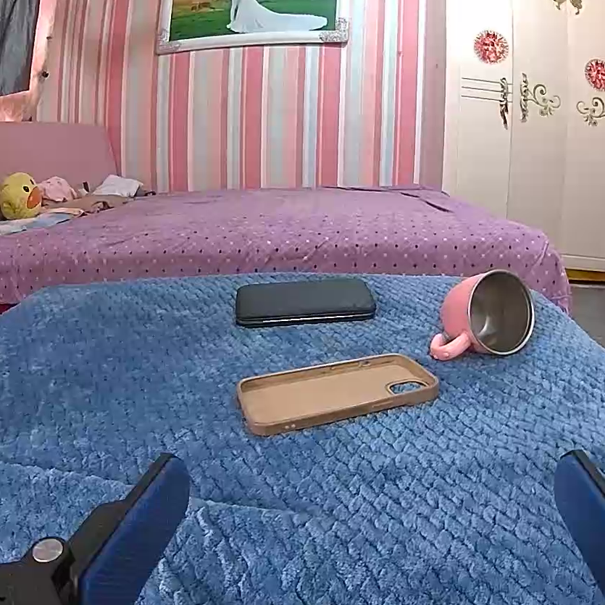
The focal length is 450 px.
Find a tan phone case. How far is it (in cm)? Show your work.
Position in the image: (337, 393)
Edge pixels: (241, 410), (432, 375)
Apparent size = √((432 - 241)² + (410 - 375)²) = 194 px
Real size ≈ 15.4 cm
Distance from the camera = focal length · real size / apparent size = 450 · 15.4 / 194 = 35.7 cm
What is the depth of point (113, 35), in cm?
231.6
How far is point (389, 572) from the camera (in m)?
0.19
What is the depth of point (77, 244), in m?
1.10
